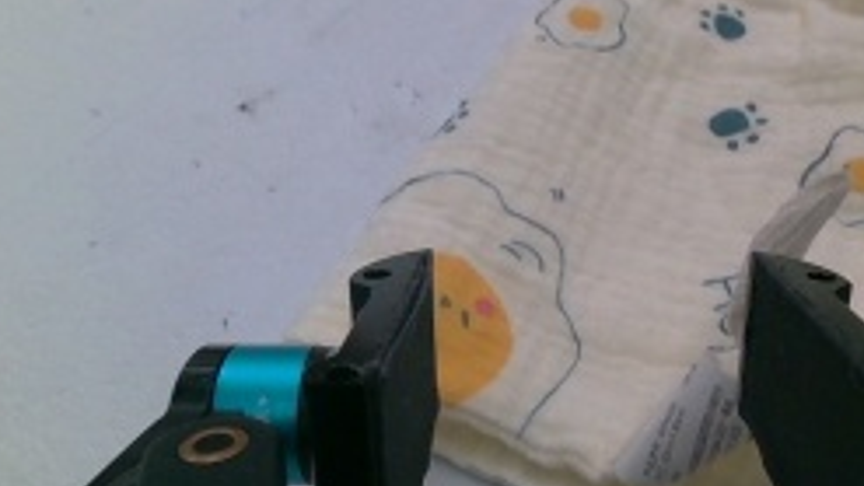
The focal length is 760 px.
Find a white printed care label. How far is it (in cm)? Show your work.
Location: (694, 428)
Endpoints: (660, 413), (715, 456)
Span in the image = √((715 - 660)² + (456 - 413)²) = 70 px
Real span ≈ 1.2 cm
Depth = focal length · real span / span in the image = 760 · 1.2 / 70 = 13.0 cm
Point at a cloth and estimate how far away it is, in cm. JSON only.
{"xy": [711, 78], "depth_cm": 21.7}
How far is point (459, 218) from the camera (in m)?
0.182
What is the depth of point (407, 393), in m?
0.086
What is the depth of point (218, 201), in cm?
22.7
